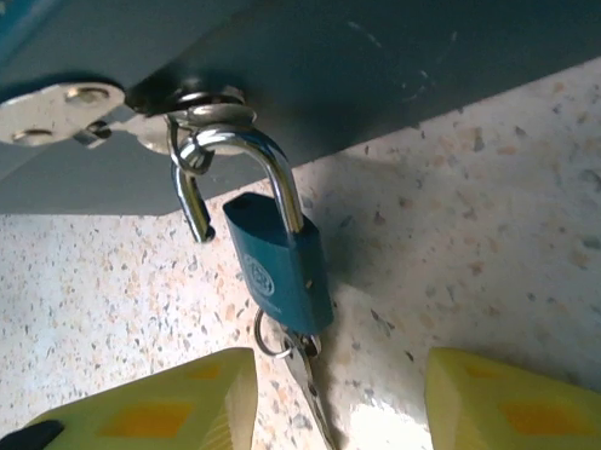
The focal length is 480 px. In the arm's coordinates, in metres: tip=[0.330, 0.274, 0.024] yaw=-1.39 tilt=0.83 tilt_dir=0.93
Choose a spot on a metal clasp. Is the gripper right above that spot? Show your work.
Metal clasp: pixel (59, 113)
Going straight down, the gripper lands at: (378, 358)
Error right in the image ≈ -0.005 m
Error up in the image ≈ 0.042 m
Image right, in the arm's axes = (cos(yaw), sin(yaw)) = (cos(-1.39), sin(-1.39)) = (0.180, -0.984)
Image up, in the arm's axes = (-sin(yaw), cos(yaw)) = (0.984, 0.180)
Move = error right * image right + error up * image up = -0.005 * (0.180, -0.984) + 0.042 * (0.984, 0.180) = (0.040, 0.012) m
New position = tip + move = (0.330, 0.274) + (0.040, 0.012) = (0.370, 0.286) m
Distance to move = sqrt(0.040^2 + 0.012^2) = 0.042 m
Lined up (within 0.02 m)? 0.042 >= 0.02, so no
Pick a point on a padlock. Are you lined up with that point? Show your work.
Padlock: pixel (281, 265)
Going straight down, the gripper lands at: (378, 358)
Error right in the image ≈ -0.005 m
Error up in the image ≈ 0.021 m
Image right, in the arm's axes = (cos(yaw), sin(yaw)) = (cos(-1.39), sin(-1.39)) = (0.180, -0.984)
Image up, in the arm's axes = (-sin(yaw), cos(yaw)) = (0.984, 0.180)
Move = error right * image right + error up * image up = -0.005 * (0.180, -0.984) + 0.021 * (0.984, 0.180) = (0.020, 0.009) m
New position = tip + move = (0.330, 0.274) + (0.020, 0.009) = (0.350, 0.283) m
Distance to move = sqrt(0.020^2 + 0.009^2) = 0.022 m
Lined up (within 0.02 m)? 0.022 >= 0.02, so no
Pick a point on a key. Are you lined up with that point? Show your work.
Key: pixel (309, 386)
Going straight down, the gripper lands at: (378, 358)
Error right in the image ≈ -0.016 m
Error up in the image ≈ -0.007 m
Image right, in the arm's axes = (cos(yaw), sin(yaw)) = (cos(-1.39), sin(-1.39)) = (0.180, -0.984)
Image up, in the arm's axes = (-sin(yaw), cos(yaw)) = (0.984, 0.180)
Move = error right * image right + error up * image up = -0.016 * (0.180, -0.984) + (-0.007) * (0.984, 0.180) = (-0.010, 0.014) m
New position = tip + move = (0.330, 0.274) + (-0.010, 0.014) = (0.320, 0.288) m
Distance to move = sqrt((-0.010)^2 + 0.014^2) = 0.017 m
Lined up (within 0.02 m)? 0.017 < 0.02, so yes
